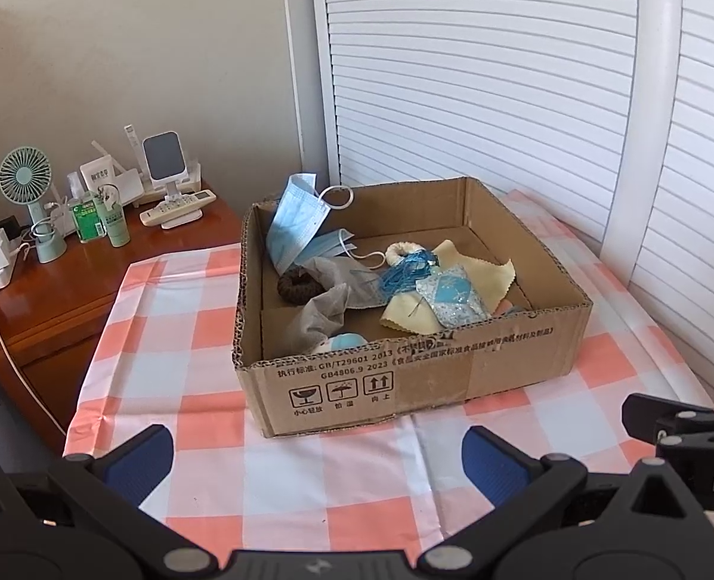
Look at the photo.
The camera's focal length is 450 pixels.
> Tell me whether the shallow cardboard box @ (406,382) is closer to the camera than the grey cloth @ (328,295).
yes
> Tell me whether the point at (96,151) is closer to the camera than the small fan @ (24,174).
no
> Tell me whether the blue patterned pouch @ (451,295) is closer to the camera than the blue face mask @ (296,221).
yes
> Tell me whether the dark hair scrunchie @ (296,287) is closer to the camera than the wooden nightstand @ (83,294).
yes
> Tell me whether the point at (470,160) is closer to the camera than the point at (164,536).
no
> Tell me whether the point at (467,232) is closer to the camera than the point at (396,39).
yes
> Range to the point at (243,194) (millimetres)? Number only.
1040
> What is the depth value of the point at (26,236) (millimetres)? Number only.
684
